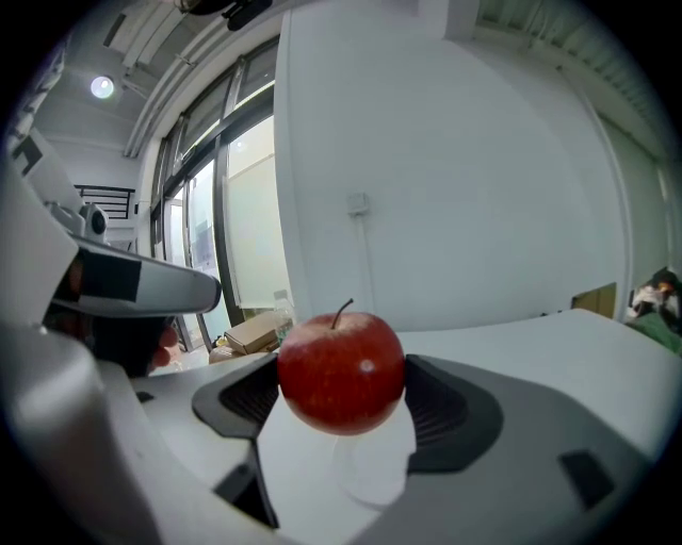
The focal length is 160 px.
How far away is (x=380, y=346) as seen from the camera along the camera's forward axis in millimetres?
67

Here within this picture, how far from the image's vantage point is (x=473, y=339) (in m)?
0.373

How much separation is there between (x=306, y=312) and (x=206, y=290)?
665 millimetres

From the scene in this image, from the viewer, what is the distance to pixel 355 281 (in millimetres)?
653

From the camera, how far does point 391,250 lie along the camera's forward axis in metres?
0.598

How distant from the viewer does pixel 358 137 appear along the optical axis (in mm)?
568

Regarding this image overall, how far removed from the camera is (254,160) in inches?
43.71

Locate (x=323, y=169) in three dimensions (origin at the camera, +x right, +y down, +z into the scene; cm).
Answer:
(-8.2, -45.2, 62.8)

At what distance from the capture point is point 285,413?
252 millimetres

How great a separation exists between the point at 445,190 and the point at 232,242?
1.562 metres

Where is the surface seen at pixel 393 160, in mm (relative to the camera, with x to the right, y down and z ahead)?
(204, -451, 547)

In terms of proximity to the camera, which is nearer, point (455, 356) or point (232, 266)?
point (455, 356)

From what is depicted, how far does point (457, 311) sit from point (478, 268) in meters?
0.185

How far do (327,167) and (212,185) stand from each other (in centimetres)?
136.0

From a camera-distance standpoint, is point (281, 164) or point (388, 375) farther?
point (281, 164)

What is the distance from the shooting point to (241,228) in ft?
3.976

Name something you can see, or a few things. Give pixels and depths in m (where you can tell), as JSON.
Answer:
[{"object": "apple", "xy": [341, 373], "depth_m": 0.056}, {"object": "white plate", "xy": [368, 474]}]

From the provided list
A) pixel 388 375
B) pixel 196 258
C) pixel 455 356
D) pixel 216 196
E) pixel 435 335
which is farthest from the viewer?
pixel 196 258
